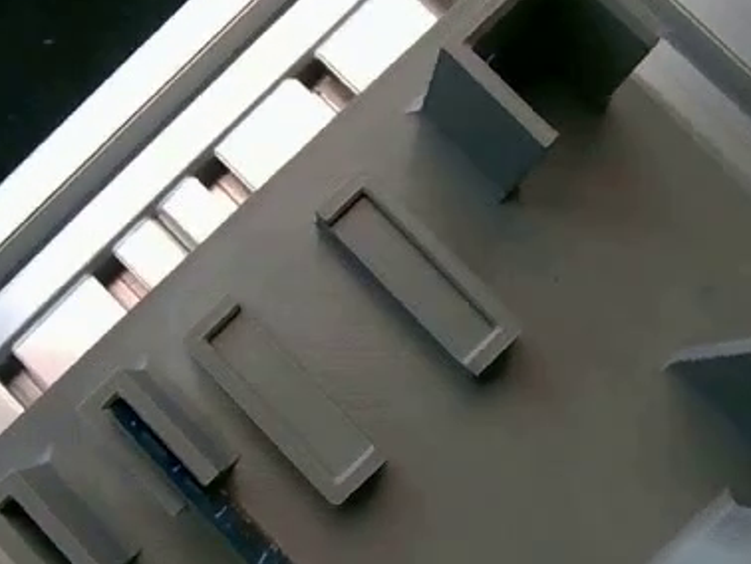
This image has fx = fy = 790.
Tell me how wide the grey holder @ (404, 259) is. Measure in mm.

17 mm

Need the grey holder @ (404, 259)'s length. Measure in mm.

57 mm

